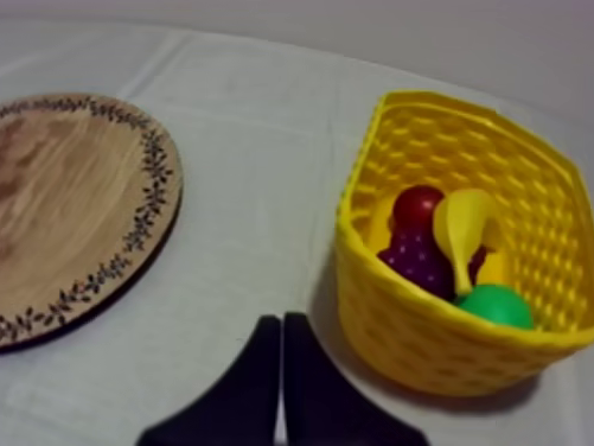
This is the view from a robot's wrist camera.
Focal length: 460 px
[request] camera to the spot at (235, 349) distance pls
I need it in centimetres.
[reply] 28.6 centimetres from the camera.
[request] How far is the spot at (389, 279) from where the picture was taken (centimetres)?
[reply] Roughly 20.9 centimetres from the viewpoint.
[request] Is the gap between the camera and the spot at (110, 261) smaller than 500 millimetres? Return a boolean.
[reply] True
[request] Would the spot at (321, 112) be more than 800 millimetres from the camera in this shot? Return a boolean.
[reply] False
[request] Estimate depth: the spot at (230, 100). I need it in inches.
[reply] Approximately 19.1 inches.
